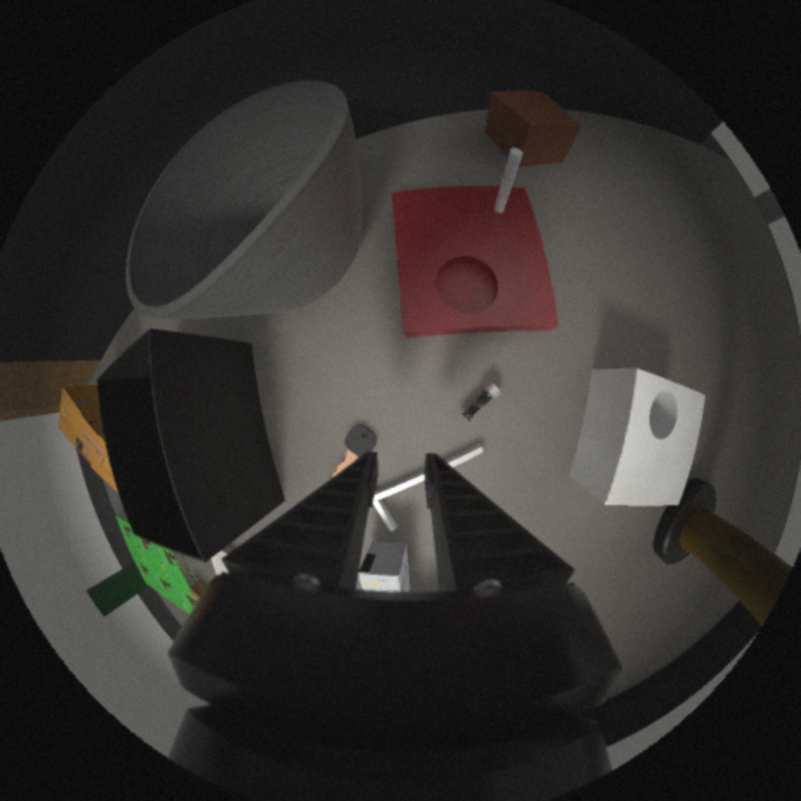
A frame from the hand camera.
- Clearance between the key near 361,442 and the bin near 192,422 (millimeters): 46
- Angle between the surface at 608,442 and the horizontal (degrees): 90
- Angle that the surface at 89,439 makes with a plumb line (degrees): 59
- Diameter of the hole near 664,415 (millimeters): 29
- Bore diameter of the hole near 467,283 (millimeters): 37
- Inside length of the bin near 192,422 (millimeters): 125
